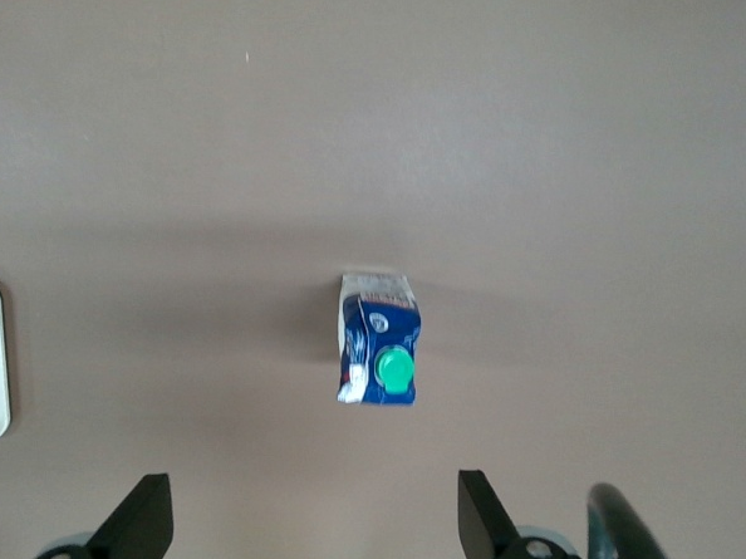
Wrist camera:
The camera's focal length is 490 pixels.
Along the gripper's pointing direction, would the green cap lie beyond a 17 inches advance? (Y/N)
N

From the wrist camera, does the green cap show up left or right of the gripper?
right

